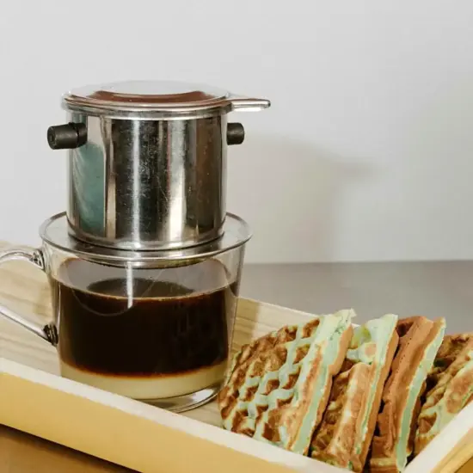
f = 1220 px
From where this photo was taken, how far away is the filter lid? Roughly is fine. Write numbers in words. Answer: twenty inches
If you measured straight from the dark coffee near x=144, y=318 to the waffle near x=285, y=381 with a ruler, what would you get? Roughly is fine. Write numbers in words. Answer: three inches
How far does the waffle near x=285, y=381 lie from the point of view of this shot? Roughly is fine. Write numbers in words. Answer: twenty inches
